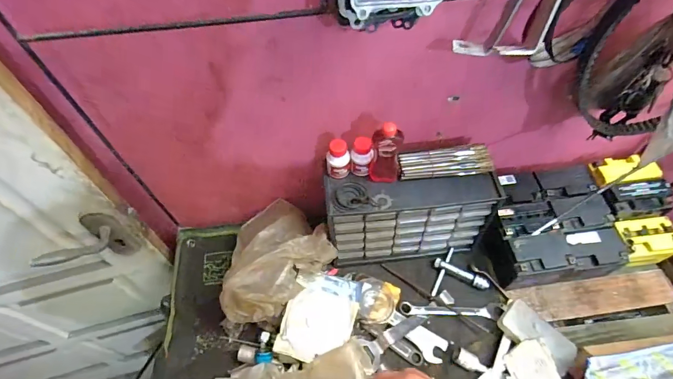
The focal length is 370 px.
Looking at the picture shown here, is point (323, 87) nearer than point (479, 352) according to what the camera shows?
Yes

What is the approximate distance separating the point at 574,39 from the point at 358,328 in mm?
566

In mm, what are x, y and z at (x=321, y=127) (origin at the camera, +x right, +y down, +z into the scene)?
(-27, -109, 652)

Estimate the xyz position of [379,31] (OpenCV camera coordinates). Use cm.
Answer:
(6.0, -21.9, 51.3)

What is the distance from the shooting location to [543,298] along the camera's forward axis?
0.718 metres

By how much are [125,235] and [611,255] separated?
2.985 ft

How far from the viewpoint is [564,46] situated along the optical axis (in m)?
0.525

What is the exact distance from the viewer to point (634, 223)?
28.14 inches

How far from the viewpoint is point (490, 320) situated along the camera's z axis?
2.239 ft

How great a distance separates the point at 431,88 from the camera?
0.605 m

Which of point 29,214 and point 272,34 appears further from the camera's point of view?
point 29,214

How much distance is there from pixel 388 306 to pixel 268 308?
0.237 meters

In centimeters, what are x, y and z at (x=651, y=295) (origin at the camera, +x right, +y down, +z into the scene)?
(61.1, 20.6, 71.7)

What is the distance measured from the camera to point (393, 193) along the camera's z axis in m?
0.631

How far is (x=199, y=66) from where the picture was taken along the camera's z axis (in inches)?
21.26

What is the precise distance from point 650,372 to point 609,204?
289 millimetres

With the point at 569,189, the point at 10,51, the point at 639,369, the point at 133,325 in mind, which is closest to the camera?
the point at 10,51

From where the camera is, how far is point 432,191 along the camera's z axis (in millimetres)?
633

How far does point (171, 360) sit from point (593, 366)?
716 mm

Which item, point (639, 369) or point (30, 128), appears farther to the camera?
point (639, 369)

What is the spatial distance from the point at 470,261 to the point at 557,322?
18.7 cm

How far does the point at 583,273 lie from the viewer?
2.276ft

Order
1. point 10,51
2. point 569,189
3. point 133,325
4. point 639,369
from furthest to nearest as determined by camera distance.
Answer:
point 133,325, point 569,189, point 639,369, point 10,51
